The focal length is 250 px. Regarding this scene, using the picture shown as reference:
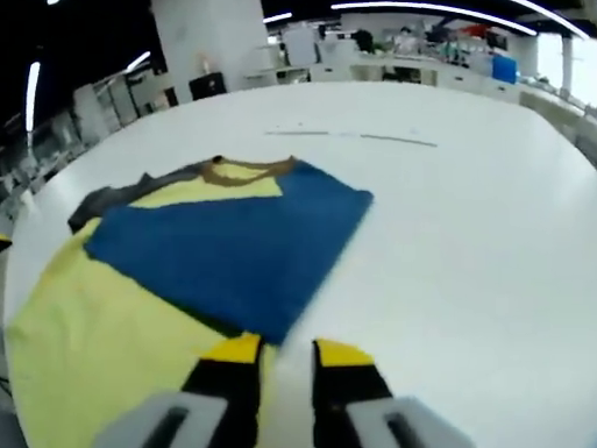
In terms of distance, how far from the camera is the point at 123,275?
0.607 feet

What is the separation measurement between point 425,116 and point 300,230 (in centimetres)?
38.1

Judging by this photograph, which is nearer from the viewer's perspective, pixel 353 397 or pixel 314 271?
pixel 353 397

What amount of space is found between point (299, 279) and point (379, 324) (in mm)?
59

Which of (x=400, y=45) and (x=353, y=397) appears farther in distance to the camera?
(x=400, y=45)

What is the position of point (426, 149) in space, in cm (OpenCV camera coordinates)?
(17.4, -10.0, 28.7)

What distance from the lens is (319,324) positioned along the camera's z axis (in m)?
0.14

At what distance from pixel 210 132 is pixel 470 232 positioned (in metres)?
0.52

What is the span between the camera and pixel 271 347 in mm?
127

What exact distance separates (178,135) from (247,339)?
23.94 inches

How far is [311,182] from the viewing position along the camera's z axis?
251 mm

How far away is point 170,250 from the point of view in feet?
0.64

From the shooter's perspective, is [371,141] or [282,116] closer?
[371,141]

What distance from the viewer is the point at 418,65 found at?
1.63 meters

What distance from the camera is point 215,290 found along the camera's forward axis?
0.16 m

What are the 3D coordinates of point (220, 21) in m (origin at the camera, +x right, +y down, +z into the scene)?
(-0.848, -2.343, 1.983)

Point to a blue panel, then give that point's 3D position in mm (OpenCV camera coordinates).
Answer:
(232,241), at (-54, 14, 195)

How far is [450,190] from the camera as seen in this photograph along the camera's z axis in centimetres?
21.5
